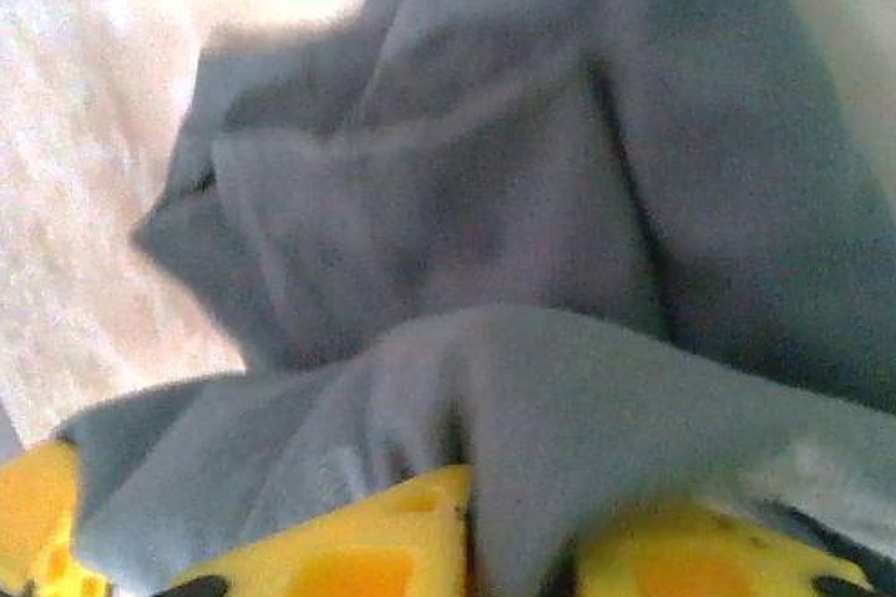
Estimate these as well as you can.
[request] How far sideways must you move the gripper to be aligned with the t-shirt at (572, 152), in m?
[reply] 0.010 m right
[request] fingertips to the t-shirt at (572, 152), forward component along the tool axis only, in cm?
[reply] about 6.3 cm
